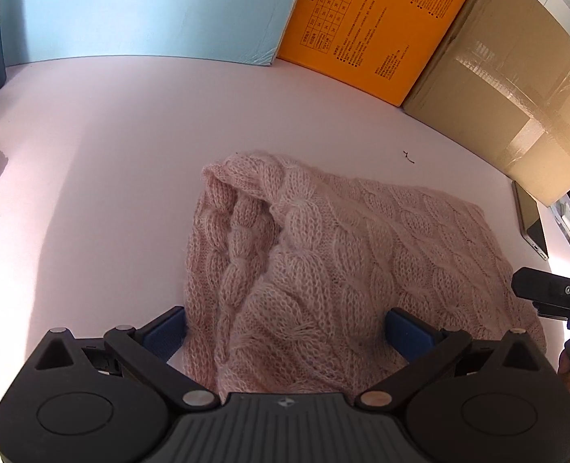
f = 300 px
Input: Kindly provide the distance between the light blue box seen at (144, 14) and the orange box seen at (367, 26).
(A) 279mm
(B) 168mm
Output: A
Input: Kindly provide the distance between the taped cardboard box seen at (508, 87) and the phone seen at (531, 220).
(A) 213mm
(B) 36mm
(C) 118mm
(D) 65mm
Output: A
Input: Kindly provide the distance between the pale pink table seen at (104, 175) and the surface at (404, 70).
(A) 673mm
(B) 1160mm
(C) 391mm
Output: C
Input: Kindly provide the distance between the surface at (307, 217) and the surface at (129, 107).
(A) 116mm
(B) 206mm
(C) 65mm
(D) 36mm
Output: B
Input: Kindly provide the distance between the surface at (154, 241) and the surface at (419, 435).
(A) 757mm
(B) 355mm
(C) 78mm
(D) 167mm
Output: D
